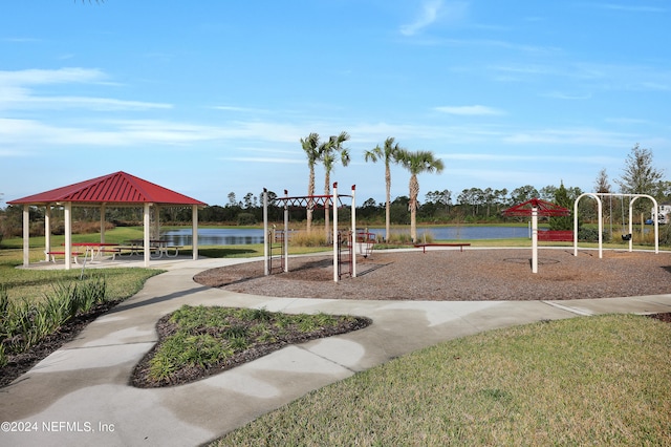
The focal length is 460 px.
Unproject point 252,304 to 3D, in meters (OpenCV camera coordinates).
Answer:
(-1.52, 1.48, 8.38)

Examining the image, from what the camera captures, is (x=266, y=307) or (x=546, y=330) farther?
(x=266, y=307)

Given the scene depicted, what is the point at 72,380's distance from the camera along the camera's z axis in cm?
454

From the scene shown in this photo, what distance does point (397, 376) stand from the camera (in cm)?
443

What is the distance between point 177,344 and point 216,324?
105cm

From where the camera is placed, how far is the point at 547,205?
15.9 meters

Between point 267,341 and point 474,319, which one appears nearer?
point 267,341

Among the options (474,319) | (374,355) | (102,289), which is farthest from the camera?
(102,289)

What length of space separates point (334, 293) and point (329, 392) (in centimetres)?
582

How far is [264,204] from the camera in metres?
13.6

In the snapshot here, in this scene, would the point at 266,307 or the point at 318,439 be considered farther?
the point at 266,307

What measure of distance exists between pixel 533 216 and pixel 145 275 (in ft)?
37.4

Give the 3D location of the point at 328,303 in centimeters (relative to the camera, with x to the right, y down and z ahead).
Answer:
(-13, 149, 853)

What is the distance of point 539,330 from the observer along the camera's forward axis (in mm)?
6121

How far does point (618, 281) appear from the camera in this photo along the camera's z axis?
11.4 meters

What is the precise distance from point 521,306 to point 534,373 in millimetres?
3843

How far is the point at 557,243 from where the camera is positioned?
26016mm

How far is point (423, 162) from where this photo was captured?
29.6 metres

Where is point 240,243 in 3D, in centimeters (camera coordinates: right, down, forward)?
(-675, 145, 3259)

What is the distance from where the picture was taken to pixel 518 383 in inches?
165

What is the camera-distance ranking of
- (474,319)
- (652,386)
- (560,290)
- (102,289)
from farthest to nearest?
(560,290) > (102,289) > (474,319) > (652,386)

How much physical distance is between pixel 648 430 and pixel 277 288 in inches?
318

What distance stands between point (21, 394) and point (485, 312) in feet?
21.0
